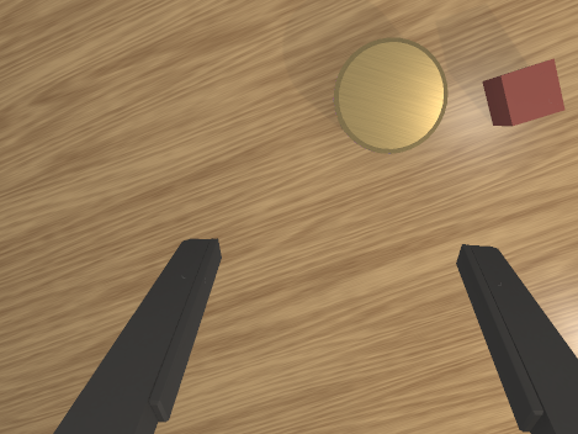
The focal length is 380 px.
Query: Is the point at 191,221 nearer the camera than the can near 391,95, or is it the reverse?
Result: The can near 391,95.
Query: What's the distance from my viewpoint to the point at 576,276, in centimeters?
Result: About 31.5cm.
Query: Check: the cube near 524,94 nearer than 39cm to camera?
Result: Yep.
Query: camera distance: the point at 321,144 less than the point at 229,402?
Result: Yep.
Query: How far does the can near 391,95 sit from the cube near 524,94, in centimeters?
Result: About 9.4cm.
Query: I'd like to know which is nearer the camera: the point at 56,190 or the point at 504,242.
Result: The point at 504,242.
Query: If I drew a straight line from the point at 504,242 to the point at 229,402, how long would it be, in centimeters?
Result: About 30.4cm.
